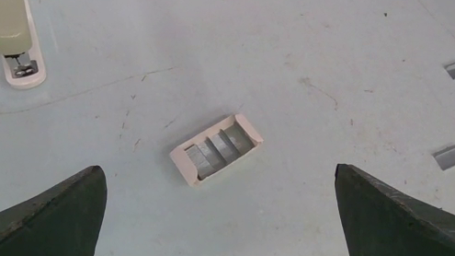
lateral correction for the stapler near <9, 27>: left
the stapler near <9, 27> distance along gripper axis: 145 millimeters
